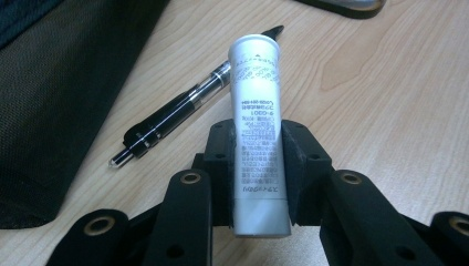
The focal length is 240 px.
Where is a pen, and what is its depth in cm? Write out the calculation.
Location: (183, 108)
Edges: (163, 107), (178, 125)
Apparent size = sqrt((178 - 163)**2 + (125 - 107)**2) = 23 px
Real size ~ 1.3 cm
Depth = focal length * real size / apparent size = 240 * 1.3 / 23 = 13.6 cm
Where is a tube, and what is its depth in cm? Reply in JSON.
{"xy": [258, 133], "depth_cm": 9.7}
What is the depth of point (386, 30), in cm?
19.2
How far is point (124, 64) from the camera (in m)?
0.147
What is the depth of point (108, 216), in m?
0.061
